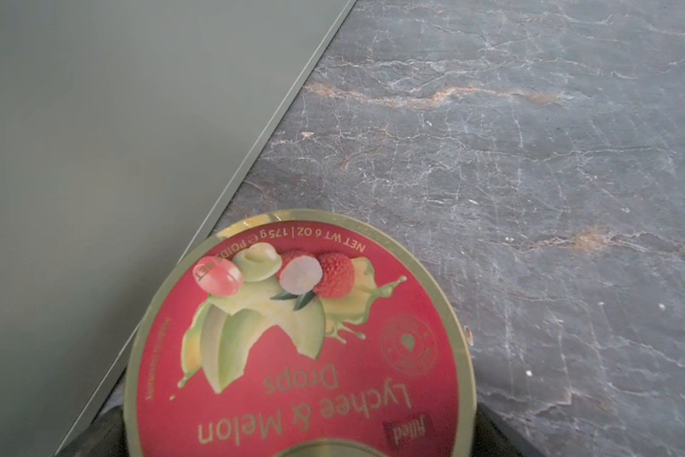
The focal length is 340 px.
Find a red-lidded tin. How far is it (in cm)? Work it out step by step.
Location: (302, 398)
Opposite edges: (128, 379), (473, 379)
Size in the image = 473 − 128 = 345 px
Actual size ≈ 9.3 cm
Depth = focal length × actual size / size in the image = 340 × 9.3 / 345 = 9.2 cm
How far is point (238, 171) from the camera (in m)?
0.17
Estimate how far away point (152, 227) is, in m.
0.13
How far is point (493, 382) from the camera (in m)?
0.13
